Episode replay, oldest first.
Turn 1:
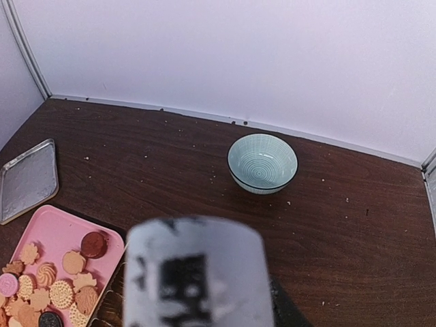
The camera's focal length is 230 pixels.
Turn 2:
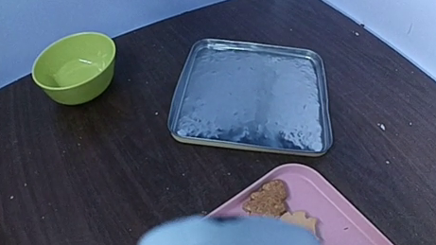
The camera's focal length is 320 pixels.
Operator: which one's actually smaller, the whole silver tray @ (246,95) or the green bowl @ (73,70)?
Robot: green bowl
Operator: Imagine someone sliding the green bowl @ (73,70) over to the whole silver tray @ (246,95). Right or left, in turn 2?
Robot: right
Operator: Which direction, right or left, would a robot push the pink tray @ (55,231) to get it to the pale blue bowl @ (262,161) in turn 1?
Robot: right
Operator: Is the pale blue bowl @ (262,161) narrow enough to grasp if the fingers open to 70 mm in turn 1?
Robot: no
